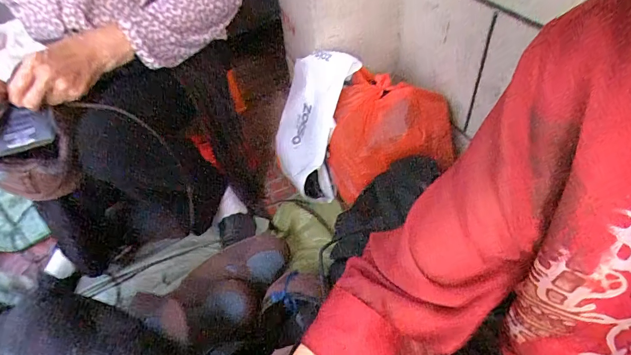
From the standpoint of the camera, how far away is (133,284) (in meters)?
0.818

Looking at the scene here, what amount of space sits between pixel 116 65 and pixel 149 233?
41.2cm

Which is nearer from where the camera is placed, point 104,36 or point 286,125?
point 104,36

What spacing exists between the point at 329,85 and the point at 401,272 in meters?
0.686

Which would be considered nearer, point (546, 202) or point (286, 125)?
point (546, 202)

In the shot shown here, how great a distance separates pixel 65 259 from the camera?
80.4cm

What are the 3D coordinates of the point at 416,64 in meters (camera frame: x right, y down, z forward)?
(0.267, -0.297, 0.984)

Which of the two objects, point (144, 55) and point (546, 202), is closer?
point (546, 202)

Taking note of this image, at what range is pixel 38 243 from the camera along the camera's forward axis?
926mm

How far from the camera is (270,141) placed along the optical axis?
1021mm

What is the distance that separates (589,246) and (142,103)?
0.649m

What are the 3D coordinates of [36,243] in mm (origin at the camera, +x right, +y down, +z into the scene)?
(-695, 166, 927)

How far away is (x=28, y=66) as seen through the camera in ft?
1.604

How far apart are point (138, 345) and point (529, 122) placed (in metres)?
0.529

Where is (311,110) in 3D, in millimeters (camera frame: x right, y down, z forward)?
(-10, -165, 914)

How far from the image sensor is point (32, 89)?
0.492 m

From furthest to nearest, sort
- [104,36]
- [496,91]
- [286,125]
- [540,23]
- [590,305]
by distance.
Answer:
1. [286,125]
2. [496,91]
3. [540,23]
4. [104,36]
5. [590,305]

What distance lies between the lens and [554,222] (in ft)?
0.684

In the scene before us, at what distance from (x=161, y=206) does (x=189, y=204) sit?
5.7 centimetres

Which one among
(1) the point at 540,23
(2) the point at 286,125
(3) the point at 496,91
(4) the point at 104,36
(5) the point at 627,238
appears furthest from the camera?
(2) the point at 286,125

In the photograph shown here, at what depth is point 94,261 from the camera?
2.696ft

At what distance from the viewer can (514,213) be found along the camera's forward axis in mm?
226
